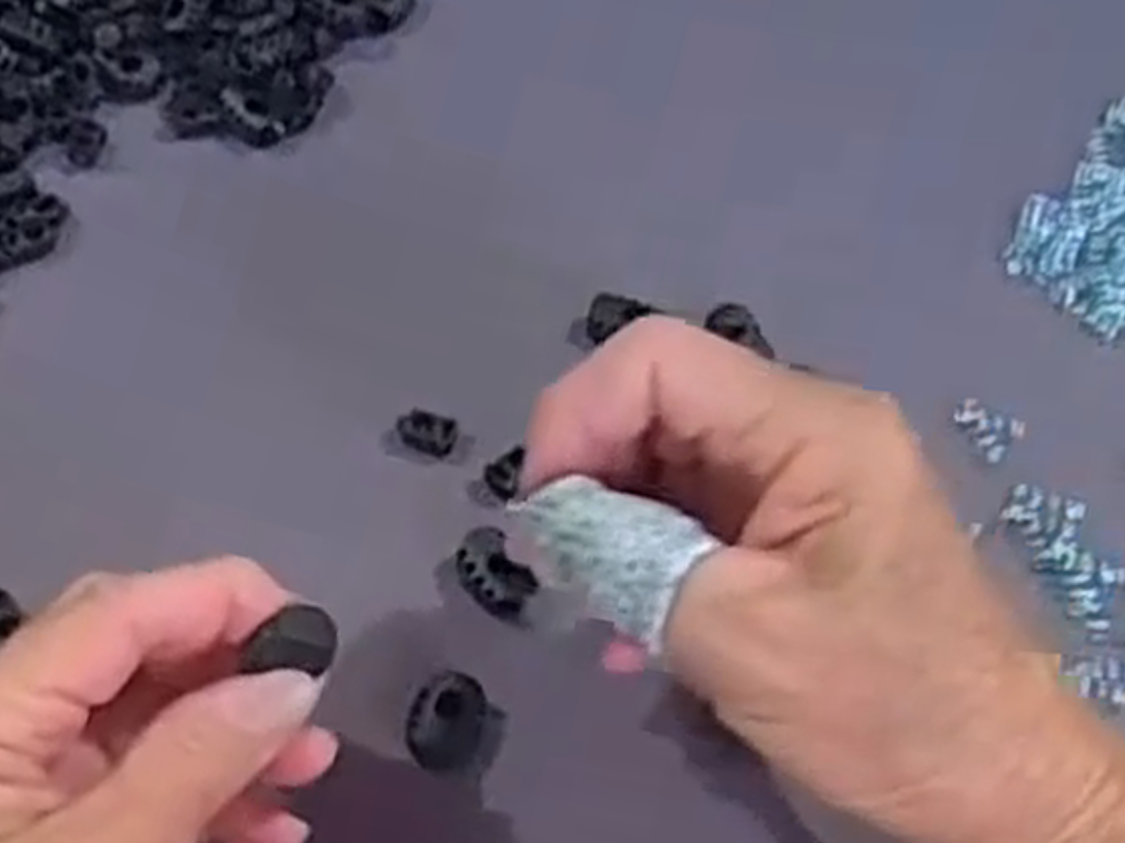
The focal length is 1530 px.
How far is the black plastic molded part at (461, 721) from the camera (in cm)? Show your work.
Endpoints: (455, 670), (455, 773)
True size ≈ 2.4 cm
Size in the image = 773 − 670 = 103 px
Depth = focal length × true size / size in the image = 1530 × 2.4 / 103 = 35.7 cm
